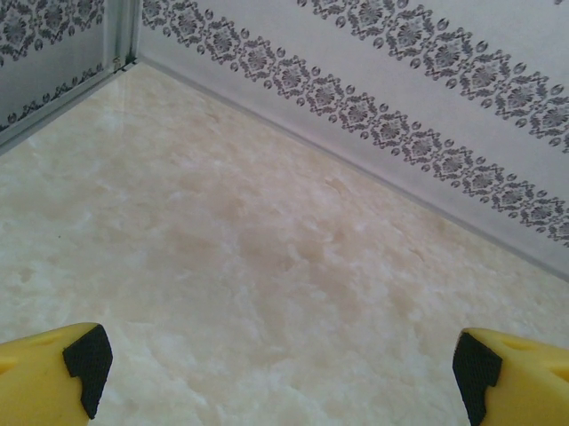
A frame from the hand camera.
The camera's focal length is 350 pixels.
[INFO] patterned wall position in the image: 427,98
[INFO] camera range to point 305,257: 43.2 centimetres
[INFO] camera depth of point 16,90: 42.8 centimetres
